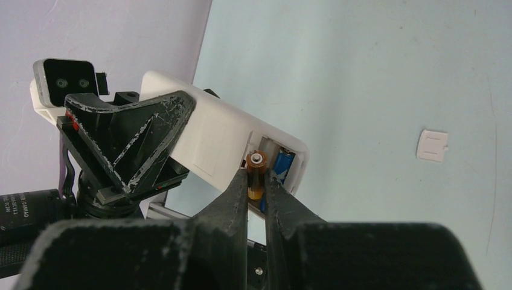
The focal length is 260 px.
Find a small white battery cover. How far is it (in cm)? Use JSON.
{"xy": [432, 146], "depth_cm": 41.1}
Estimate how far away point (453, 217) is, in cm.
38.1
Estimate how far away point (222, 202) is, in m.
0.097
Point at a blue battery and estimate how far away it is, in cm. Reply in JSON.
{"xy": [285, 157], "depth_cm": 14.4}
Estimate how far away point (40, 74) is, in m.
0.219
